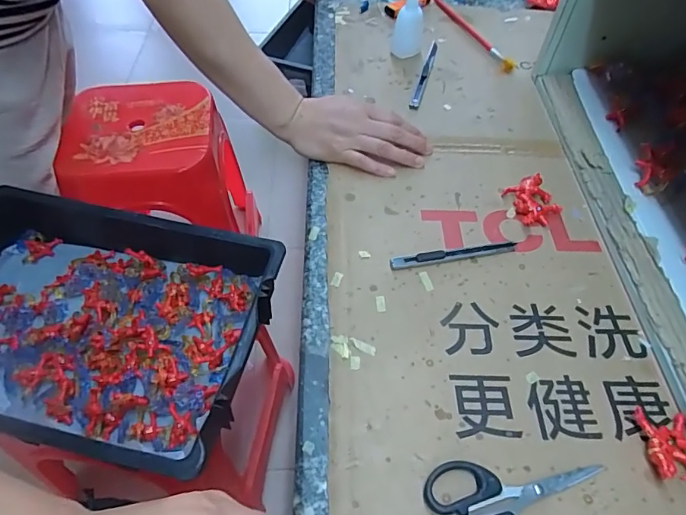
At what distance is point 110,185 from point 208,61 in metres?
0.504

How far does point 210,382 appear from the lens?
0.607m

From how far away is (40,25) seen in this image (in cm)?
73.8

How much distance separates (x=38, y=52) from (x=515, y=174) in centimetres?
76.5

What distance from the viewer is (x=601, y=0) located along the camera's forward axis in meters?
0.546

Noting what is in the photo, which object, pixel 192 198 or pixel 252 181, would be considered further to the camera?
pixel 252 181

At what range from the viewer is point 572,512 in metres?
0.319

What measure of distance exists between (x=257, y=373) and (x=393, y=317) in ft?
2.752

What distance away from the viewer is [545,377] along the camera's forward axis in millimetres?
376

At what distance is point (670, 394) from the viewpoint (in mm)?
374

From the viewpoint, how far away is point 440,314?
0.407m

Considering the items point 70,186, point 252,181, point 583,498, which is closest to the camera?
point 583,498

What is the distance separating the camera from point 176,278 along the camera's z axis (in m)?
0.699

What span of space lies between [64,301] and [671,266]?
29.47 inches

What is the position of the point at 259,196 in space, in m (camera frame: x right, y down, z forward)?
(-0.275, -0.200, 1.534)

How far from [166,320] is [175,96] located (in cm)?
57.1

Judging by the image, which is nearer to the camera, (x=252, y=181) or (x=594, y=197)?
(x=594, y=197)

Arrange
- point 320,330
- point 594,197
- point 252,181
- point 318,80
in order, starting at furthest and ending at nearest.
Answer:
1. point 252,181
2. point 318,80
3. point 594,197
4. point 320,330

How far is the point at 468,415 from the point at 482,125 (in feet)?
1.200

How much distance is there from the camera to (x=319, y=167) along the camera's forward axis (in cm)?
52.1

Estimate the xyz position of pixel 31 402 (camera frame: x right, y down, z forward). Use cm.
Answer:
(-38.4, 17.9, 57.4)

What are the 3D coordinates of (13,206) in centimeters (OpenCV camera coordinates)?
(-49.0, -7.6, 69.3)
